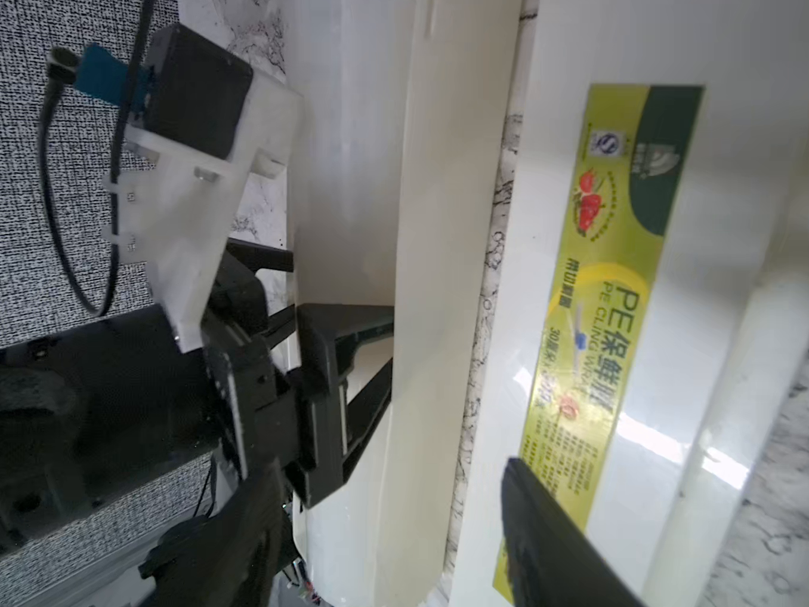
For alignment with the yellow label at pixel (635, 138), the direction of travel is right.
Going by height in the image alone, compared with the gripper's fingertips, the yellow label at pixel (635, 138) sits higher.
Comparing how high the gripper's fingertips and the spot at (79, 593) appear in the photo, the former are higher.
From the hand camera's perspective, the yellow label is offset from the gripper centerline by 6.4 cm up.
